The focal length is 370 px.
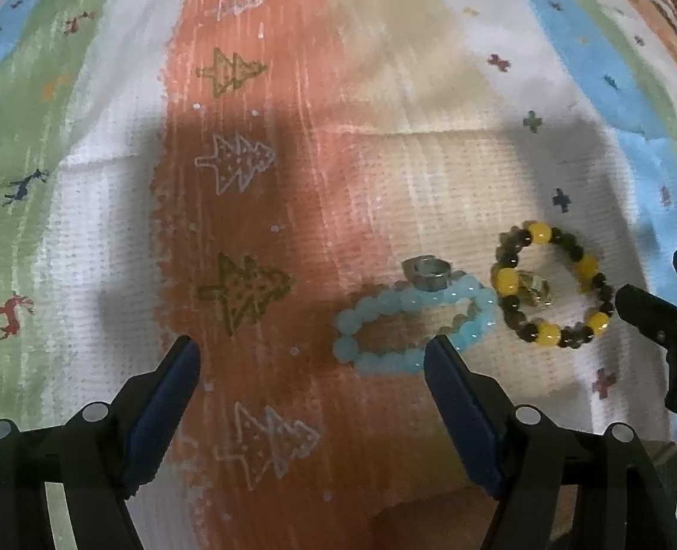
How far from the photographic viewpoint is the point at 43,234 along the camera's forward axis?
0.490ft

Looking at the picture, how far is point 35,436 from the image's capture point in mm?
59

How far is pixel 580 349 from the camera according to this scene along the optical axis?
0.173 metres

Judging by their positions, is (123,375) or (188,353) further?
(123,375)

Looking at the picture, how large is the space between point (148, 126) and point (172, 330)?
0.374ft

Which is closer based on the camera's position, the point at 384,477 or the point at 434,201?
the point at 384,477

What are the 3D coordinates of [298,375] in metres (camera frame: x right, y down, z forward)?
(-0.017, 0.043, 0.150)

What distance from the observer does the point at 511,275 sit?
0.177 metres

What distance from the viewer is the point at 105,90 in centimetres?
17.4

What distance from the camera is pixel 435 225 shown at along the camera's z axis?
17.9 centimetres

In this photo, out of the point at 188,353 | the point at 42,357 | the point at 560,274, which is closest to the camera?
the point at 188,353

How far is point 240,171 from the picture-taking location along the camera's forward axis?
6.79 inches

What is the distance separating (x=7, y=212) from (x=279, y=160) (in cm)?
17.4

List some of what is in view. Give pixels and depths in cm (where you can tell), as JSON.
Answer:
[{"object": "striped patterned cloth", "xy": [245, 95], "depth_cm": 18.4}, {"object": "light blue bead bracelet", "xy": [415, 325]}, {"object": "silver ring", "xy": [428, 273]}]

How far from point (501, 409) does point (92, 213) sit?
0.195 m

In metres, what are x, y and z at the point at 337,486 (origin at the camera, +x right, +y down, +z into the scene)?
(0.001, 0.093, 0.140)

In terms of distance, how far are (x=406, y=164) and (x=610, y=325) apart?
16.0 cm

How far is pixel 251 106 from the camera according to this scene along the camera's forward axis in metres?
0.182
